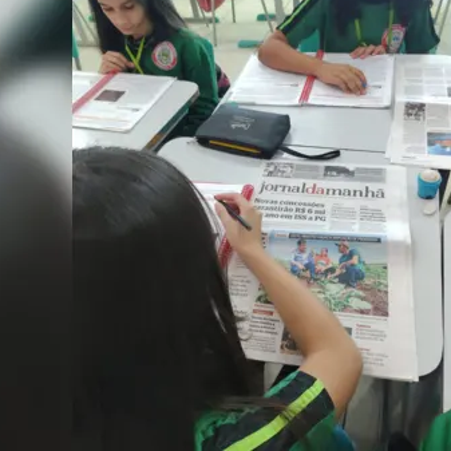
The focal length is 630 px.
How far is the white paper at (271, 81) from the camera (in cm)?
145.6
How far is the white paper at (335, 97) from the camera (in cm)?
142.2
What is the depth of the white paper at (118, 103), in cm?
142.5
